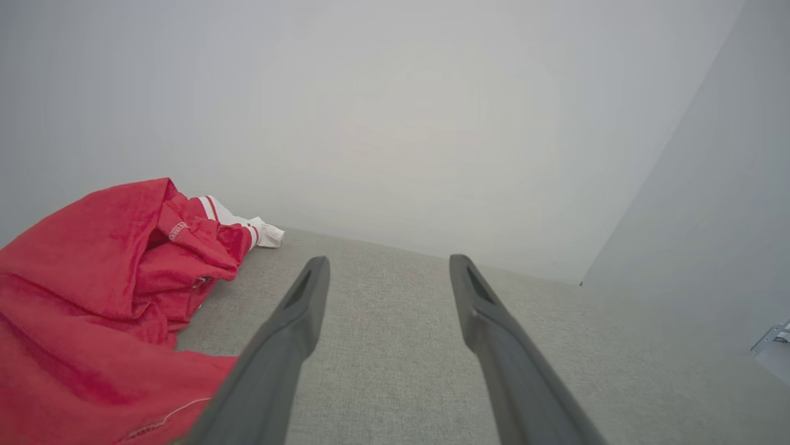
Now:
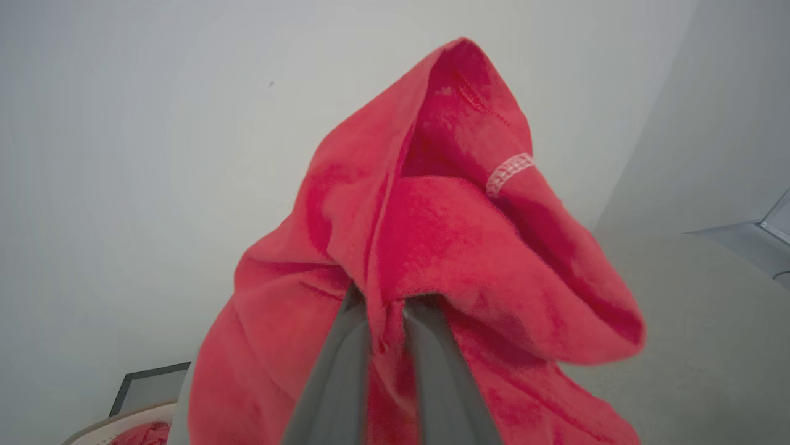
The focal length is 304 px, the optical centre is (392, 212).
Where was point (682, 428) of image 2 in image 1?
[657, 422]
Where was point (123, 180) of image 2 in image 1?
[99, 24]
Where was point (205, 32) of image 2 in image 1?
out of view
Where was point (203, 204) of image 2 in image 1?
[166, 78]
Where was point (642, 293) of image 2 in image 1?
[612, 294]
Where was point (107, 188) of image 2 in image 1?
[79, 28]
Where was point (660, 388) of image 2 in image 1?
[630, 374]
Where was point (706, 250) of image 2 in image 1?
[683, 286]
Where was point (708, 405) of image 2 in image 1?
[690, 407]
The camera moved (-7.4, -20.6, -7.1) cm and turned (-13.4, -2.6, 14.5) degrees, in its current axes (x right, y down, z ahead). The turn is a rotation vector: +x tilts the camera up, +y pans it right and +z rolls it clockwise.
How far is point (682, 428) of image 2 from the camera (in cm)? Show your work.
Same point in image 1: (657, 422)
Lens distortion: too large to triangulate
Depth by eye ≈ 34.6 cm
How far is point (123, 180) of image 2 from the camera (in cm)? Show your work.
Same point in image 1: (99, 24)
Lens distortion: too large to triangulate
Depth by eye ≈ 44.8 cm
